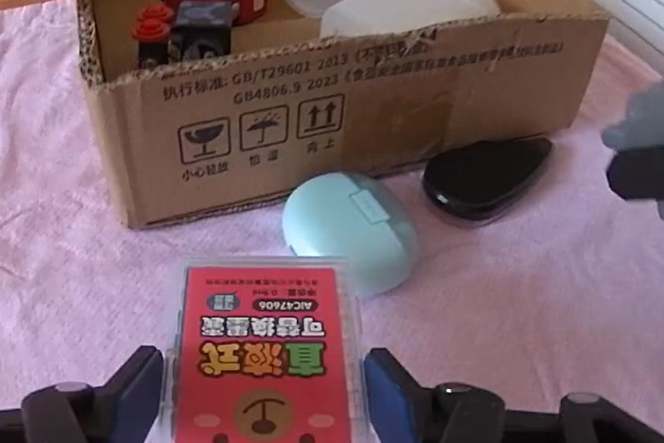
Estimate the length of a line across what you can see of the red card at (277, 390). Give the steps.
True span ≈ 4.3 cm
Edge pixels: (177, 390), (348, 390)
Span in the image = 348 - 177 = 171 px
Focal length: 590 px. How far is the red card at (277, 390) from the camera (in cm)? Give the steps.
Distance = focal length × true span / span in the image = 590 × 4.3 / 171 = 14.8 cm
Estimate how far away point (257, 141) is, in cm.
23.6
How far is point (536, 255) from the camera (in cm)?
24.7
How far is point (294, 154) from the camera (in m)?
0.248
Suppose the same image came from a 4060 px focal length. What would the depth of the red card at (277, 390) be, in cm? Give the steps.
Distance = focal length × true span / span in the image = 4060 × 4.3 / 171 = 102.1 cm
